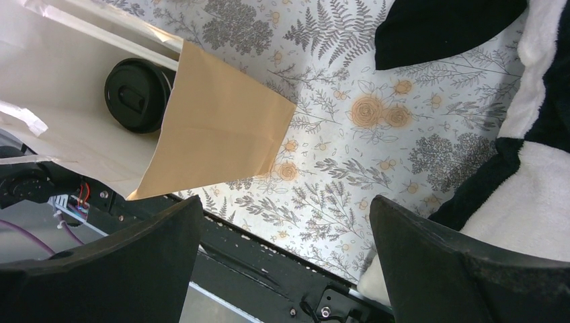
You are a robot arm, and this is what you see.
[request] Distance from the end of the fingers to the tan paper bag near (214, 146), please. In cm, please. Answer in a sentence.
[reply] The distance separating the tan paper bag near (214, 146) from the fingertips is 13.1 centimetres.
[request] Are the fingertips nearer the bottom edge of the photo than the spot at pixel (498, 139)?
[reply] Yes.
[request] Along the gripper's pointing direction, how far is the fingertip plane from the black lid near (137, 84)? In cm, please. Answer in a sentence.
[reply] In the gripper's forward direction, the gap from the tips to the black lid near (137, 84) measures 20.1 centimetres.
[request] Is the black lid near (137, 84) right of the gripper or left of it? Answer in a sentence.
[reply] To bring the tool in line with the black lid near (137, 84), nudge it left.
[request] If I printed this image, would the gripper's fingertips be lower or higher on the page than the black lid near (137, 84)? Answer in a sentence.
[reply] In the image, the gripper's fingertips appear lower than the black lid near (137, 84).
